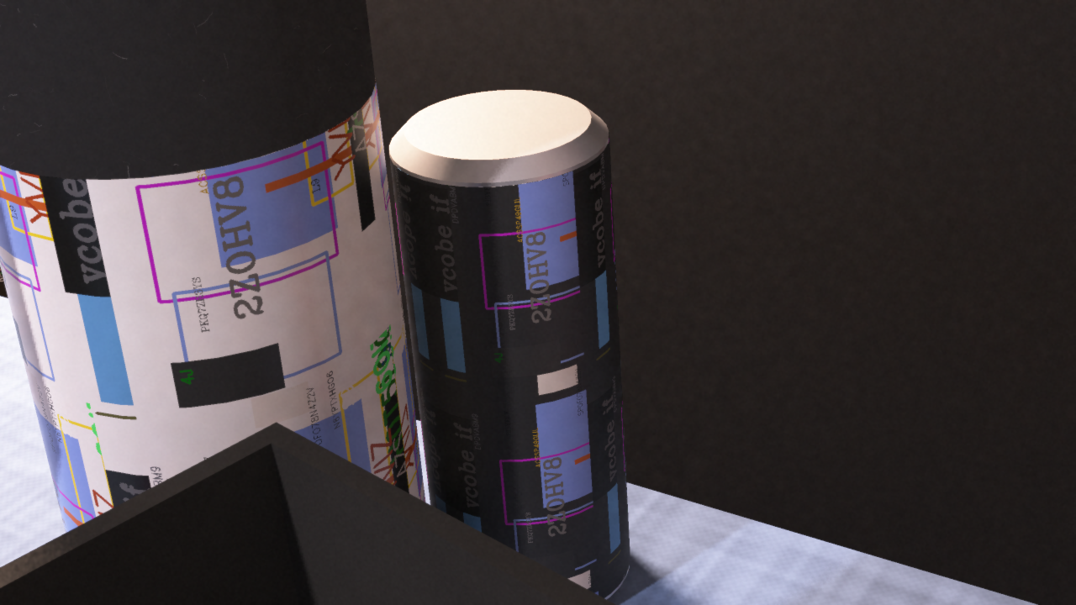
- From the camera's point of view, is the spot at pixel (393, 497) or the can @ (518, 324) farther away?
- the can @ (518, 324)
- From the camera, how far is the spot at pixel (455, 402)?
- 15.9 inches
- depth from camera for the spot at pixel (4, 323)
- 24.1 inches
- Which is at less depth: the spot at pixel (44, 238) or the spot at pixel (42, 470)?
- the spot at pixel (44, 238)
